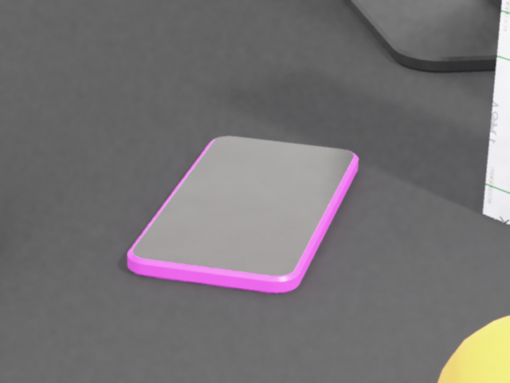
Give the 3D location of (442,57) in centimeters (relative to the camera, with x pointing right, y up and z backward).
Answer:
(11.0, 7.9, -102.6)

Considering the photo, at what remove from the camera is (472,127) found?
0.95 metres

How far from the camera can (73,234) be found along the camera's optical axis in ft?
2.63

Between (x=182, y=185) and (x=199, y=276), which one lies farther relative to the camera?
(x=182, y=185)

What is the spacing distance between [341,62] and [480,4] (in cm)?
13.5

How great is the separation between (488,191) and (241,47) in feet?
0.90

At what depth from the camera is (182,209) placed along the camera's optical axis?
0.81 meters

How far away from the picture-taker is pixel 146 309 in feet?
2.41

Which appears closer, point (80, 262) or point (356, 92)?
point (80, 262)

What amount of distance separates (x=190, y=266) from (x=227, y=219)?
52mm

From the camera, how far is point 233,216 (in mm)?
807

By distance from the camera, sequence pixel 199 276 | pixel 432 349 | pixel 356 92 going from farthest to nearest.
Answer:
pixel 356 92, pixel 199 276, pixel 432 349

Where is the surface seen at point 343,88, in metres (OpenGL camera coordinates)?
(0.050, 0.059, -1.000)

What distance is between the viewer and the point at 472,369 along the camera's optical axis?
57.1 centimetres

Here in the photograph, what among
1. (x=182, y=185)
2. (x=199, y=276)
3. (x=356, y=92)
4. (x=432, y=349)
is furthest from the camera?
(x=356, y=92)

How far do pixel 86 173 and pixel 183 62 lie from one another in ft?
0.59

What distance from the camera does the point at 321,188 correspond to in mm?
841

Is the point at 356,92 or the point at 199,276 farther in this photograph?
the point at 356,92

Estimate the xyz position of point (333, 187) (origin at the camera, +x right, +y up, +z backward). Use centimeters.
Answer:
(3.8, 0.2, -84.3)

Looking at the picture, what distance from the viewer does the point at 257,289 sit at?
2.465ft

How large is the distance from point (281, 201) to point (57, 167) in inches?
4.89

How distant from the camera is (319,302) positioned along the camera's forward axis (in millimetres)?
746

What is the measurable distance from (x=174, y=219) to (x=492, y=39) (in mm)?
333
